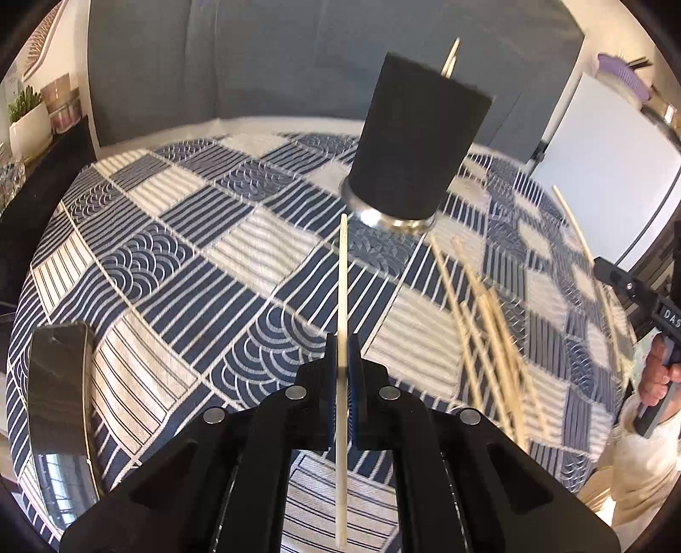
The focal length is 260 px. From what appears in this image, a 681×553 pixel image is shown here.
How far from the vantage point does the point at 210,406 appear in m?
0.127

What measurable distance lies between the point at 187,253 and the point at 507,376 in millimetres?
288

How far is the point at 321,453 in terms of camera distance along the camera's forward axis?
0.415ft

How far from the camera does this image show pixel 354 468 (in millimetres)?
124

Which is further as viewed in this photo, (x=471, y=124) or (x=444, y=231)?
(x=444, y=231)

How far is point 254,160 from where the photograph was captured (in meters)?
0.289

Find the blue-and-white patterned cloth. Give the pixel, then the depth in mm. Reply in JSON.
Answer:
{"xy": [192, 264], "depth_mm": 183}

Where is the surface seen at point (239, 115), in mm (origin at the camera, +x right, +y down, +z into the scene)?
(-168, -275, 358)

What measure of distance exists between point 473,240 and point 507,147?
0.595 meters

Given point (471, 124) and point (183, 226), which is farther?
point (183, 226)

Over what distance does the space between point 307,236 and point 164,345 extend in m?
0.147

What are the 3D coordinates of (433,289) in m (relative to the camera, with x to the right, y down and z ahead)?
(0.084, 0.011, 0.223)

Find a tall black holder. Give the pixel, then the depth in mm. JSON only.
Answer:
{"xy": [415, 141], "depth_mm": 190}

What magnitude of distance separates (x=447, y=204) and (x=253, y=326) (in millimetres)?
291

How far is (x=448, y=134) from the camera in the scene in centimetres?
18.0

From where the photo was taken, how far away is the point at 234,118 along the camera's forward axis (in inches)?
14.14

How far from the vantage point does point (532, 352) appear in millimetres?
205

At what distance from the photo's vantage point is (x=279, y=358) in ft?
0.517

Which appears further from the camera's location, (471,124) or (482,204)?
(482,204)

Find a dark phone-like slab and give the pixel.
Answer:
(60, 391)
